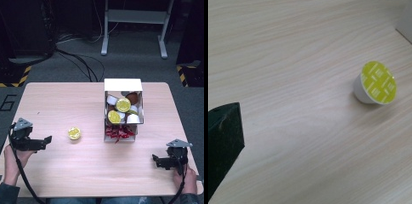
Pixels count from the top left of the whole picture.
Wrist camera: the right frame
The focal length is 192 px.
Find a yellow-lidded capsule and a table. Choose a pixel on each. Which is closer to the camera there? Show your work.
Yellow-lidded capsule: pixel (376, 82), depth ≈ 22.3 cm
Table: pixel (264, 60), depth ≈ 27.3 cm
Compare the depths: 22.3 < 27.3
Closer: yellow-lidded capsule
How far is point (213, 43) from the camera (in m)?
0.285
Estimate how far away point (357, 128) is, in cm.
22.5
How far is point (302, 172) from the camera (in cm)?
19.3
